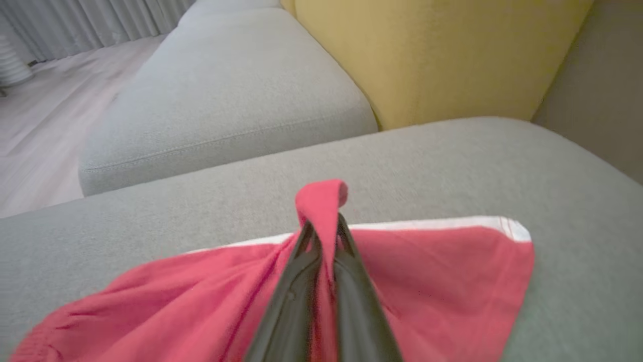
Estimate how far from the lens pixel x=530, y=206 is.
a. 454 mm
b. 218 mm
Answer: b. 218 mm
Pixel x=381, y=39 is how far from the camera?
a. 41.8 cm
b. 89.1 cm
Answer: a. 41.8 cm
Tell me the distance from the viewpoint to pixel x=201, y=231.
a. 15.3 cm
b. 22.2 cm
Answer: b. 22.2 cm
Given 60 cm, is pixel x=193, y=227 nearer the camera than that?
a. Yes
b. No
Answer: a. Yes
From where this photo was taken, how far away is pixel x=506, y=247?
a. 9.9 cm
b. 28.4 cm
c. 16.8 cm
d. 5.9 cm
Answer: c. 16.8 cm
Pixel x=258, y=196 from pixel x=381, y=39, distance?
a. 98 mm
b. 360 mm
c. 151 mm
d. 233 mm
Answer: b. 360 mm
